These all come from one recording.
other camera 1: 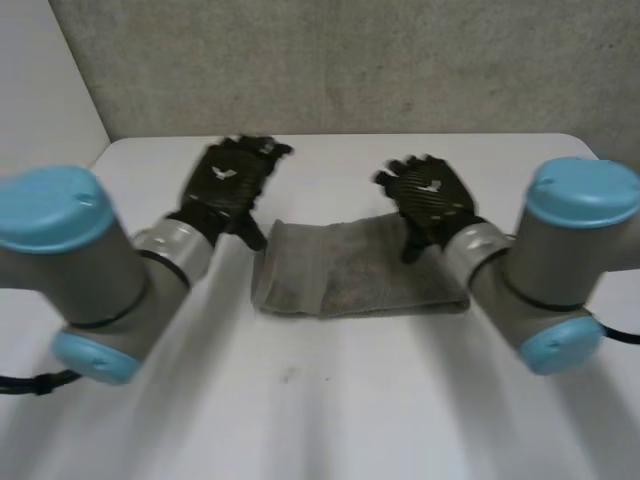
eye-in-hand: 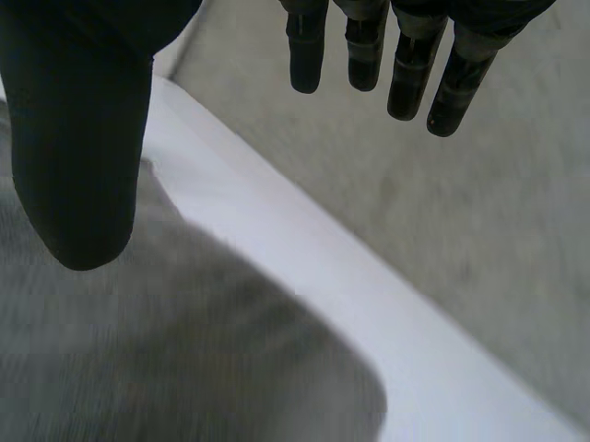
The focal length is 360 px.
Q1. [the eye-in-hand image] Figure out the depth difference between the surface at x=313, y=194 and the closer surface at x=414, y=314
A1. About 171 mm

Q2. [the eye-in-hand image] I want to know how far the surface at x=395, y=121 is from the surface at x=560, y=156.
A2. About 241 mm

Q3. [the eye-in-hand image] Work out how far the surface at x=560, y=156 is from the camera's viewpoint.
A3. About 497 mm

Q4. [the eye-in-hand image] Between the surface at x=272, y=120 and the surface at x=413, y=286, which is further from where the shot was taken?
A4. The surface at x=272, y=120

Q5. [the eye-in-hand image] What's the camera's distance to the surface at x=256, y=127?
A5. About 764 mm

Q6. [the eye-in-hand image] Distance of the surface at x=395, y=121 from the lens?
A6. About 614 mm

